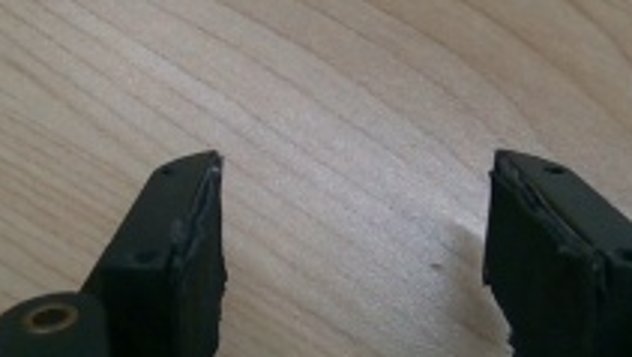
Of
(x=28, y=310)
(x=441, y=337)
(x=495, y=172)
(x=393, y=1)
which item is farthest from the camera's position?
(x=393, y=1)

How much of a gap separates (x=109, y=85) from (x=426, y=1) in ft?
0.235

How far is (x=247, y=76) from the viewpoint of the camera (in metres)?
0.139

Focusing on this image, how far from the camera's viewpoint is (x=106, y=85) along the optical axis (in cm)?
14.1

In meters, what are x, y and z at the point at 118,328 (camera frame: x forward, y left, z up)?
(0.072, 0.022, -0.017)

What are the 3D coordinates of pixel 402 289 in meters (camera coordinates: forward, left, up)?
(0.123, -0.016, -0.021)

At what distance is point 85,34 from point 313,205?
66 mm

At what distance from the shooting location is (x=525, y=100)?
0.435ft

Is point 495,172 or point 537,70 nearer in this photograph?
point 495,172

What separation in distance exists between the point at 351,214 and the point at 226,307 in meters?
0.030

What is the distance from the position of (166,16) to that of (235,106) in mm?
28

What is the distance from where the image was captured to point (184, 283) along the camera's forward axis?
7.2 centimetres

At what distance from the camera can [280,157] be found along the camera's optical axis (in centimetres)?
13.2

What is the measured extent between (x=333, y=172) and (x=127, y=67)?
0.052m

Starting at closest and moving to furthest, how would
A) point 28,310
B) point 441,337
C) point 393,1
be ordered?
point 28,310
point 441,337
point 393,1

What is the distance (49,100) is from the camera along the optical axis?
14.0 cm

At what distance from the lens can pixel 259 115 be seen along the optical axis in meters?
0.136

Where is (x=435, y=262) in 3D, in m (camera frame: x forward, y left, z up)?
(0.124, -0.023, -0.016)

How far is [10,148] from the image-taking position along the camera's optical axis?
0.137m

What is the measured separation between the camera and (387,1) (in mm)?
142

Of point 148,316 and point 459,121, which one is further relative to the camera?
point 459,121

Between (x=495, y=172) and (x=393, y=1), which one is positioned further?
(x=393, y=1)

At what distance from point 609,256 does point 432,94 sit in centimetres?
7.0
